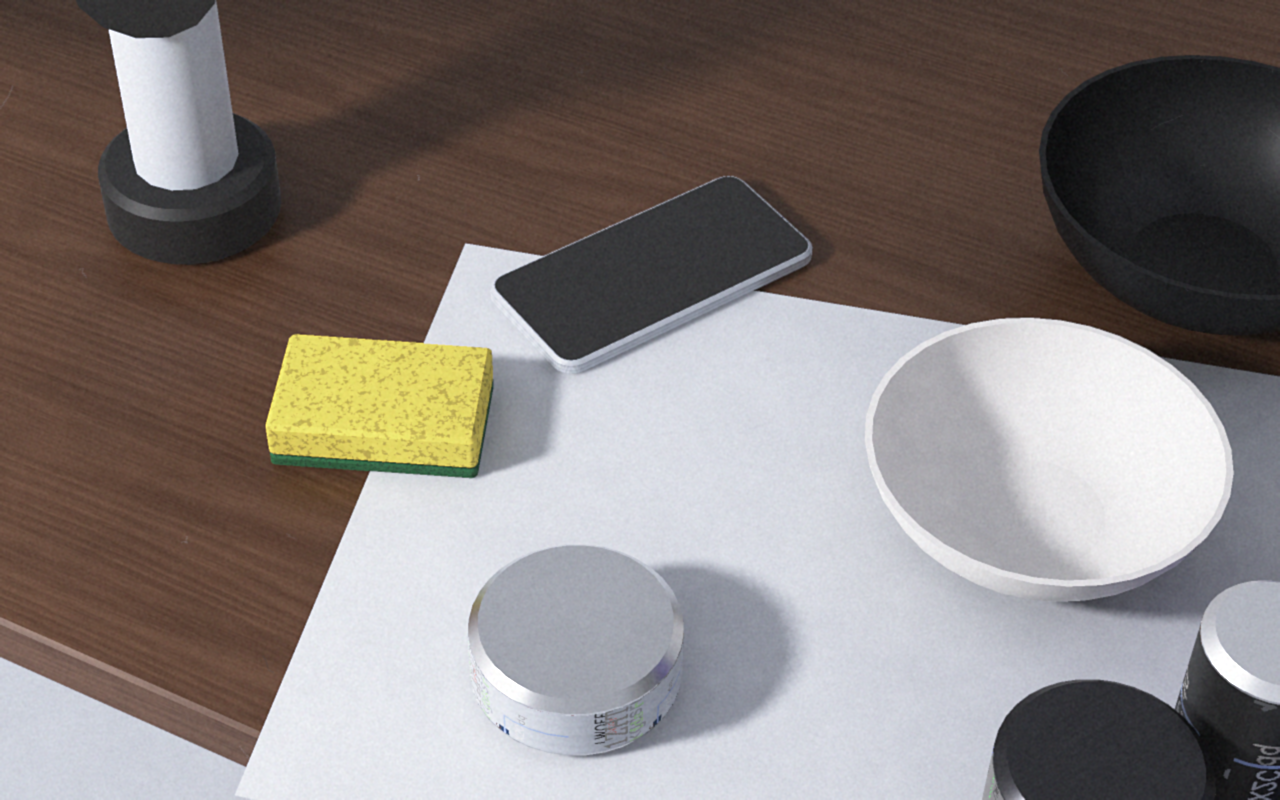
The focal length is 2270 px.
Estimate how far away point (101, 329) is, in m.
1.049
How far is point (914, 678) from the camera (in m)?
0.915
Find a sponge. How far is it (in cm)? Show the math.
Position in the image: (381, 406)
Edge pixels: (273, 398), (488, 413)
Size in the image = √((488 - 273)² + (413 - 398)²) = 216 px
True size ≈ 9.4 cm
Depth = focal length · true size / size in the image = 2270 · 9.4 / 216 = 98.8 cm
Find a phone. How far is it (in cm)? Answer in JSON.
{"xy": [649, 273], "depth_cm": 106.8}
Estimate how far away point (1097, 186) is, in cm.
110.3
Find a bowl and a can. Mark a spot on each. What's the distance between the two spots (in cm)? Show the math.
Bowl: at (1047, 458), depth ≈ 99.5 cm
Can: at (575, 649), depth ≈ 87.9 cm
Difference in the image plane ≈ 21.6 cm
Depth difference = 99.5 - 87.9 = 11.6 cm
Total distance = √(difference in the image plane² + depth difference²) = √(21.6² + 11.6²) = 24.5 cm
